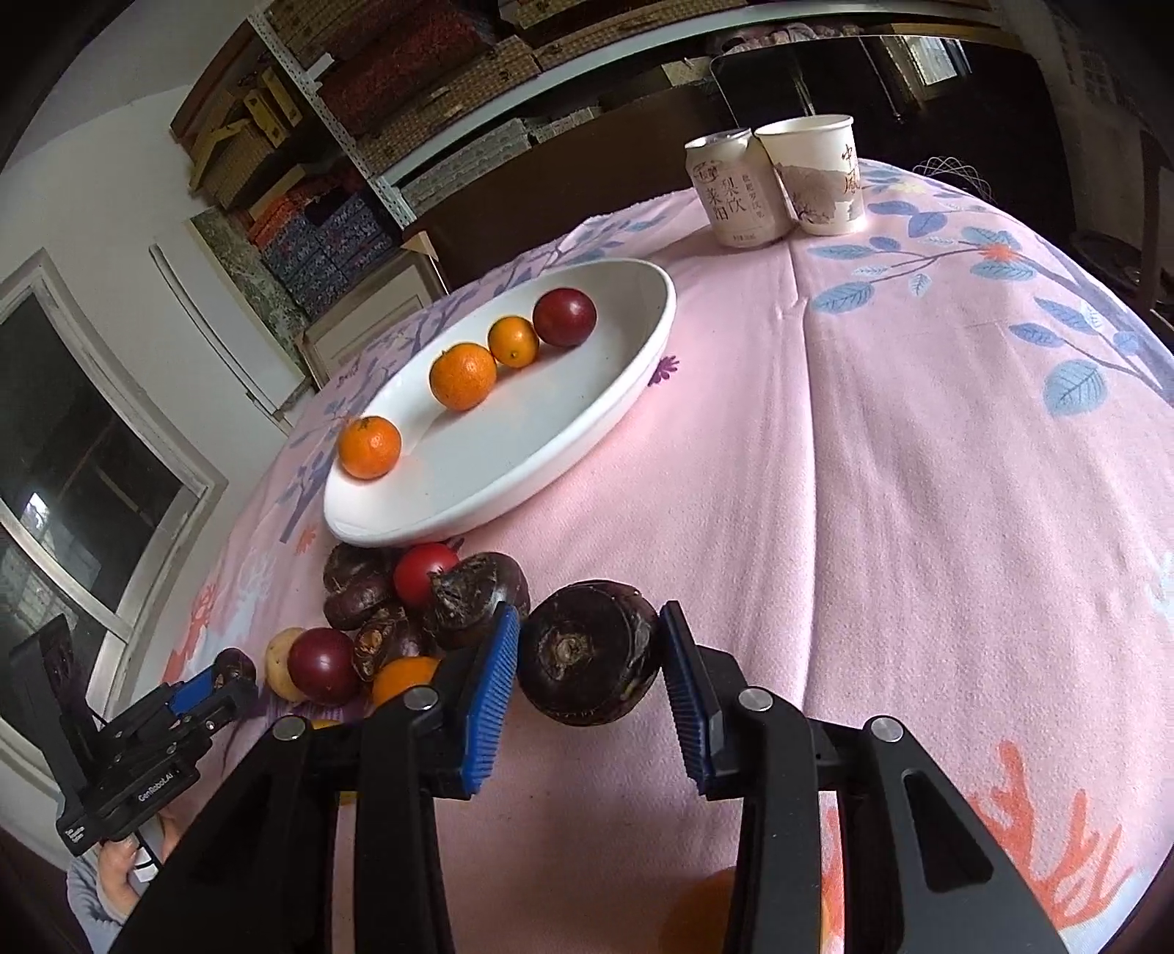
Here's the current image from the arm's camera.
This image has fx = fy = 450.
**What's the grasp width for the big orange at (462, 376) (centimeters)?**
4.6 centimeters

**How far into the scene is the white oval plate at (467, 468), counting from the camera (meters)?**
0.249 meters

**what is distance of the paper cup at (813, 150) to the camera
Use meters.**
0.197 meters

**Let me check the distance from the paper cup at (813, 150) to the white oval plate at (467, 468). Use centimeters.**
29.9 centimeters

